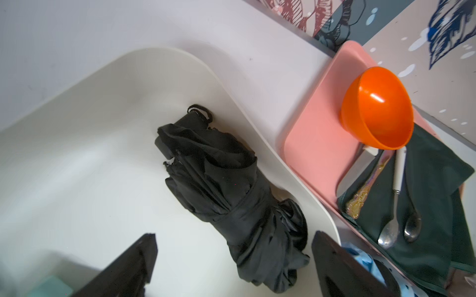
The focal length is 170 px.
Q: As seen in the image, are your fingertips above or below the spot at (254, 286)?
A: Above
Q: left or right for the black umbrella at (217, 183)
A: Left
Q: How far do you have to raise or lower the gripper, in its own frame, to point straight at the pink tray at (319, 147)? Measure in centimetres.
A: 3.2 centimetres down
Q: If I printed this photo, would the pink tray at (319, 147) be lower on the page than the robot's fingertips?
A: No
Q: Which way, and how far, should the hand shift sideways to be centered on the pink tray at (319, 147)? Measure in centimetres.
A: 13.1 centimetres right
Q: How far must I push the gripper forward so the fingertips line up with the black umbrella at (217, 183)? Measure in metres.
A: Approximately 0.051 metres
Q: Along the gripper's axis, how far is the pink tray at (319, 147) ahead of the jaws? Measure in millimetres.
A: Approximately 166 millimetres
